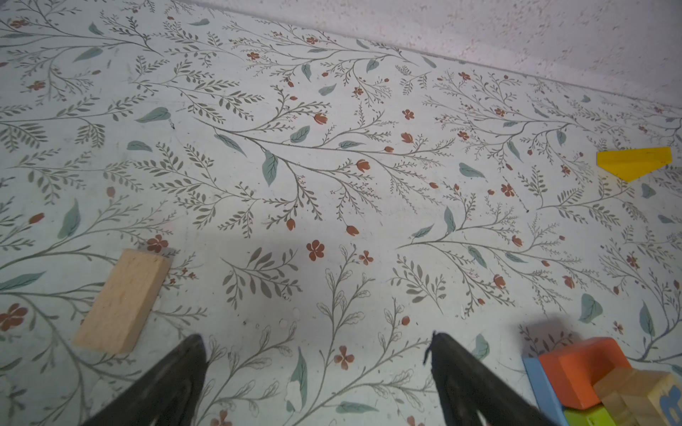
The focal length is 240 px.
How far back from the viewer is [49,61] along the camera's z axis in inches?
10.13

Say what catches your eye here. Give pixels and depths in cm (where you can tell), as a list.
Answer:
- tan block (123, 300): 15.9 cm
- yellow triangular block (632, 162)

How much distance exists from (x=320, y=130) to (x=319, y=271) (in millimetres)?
151

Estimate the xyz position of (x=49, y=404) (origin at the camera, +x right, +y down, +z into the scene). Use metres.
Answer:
(-0.161, 0.109, 0.142)

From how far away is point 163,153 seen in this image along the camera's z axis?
228 mm

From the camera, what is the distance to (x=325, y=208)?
0.751 ft

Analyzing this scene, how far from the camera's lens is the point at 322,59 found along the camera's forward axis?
1.088ft

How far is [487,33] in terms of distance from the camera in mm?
398

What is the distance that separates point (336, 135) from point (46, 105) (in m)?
0.289

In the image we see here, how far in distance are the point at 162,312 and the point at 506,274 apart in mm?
296

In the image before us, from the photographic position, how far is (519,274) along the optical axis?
0.752 ft

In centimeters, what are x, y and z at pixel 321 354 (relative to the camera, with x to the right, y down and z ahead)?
(0.1, 9.8, 17.5)

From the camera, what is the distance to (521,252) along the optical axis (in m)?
0.241

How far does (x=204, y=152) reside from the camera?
0.776 ft

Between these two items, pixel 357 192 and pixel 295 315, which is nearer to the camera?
pixel 295 315

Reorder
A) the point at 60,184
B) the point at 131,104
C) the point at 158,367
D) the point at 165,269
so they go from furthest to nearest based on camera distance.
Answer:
the point at 131,104 → the point at 60,184 → the point at 165,269 → the point at 158,367

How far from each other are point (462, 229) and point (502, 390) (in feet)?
0.676

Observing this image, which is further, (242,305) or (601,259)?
(601,259)
